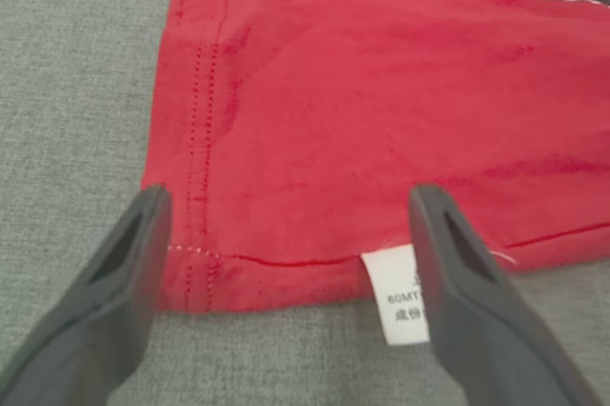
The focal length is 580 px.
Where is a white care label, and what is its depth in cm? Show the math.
Position in the image: (399, 293)
Opposite edges: (386, 249), (407, 344)
Apparent span = √((407 − 386)² + (344 − 249)²) = 97 px
True span ≈ 2.5 cm
Distance = focal length × true span ÷ apparent span = 580 × 2.5 ÷ 97 = 14.9 cm
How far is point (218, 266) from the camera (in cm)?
14.7
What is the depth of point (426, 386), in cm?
14.4
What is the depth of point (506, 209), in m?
0.171
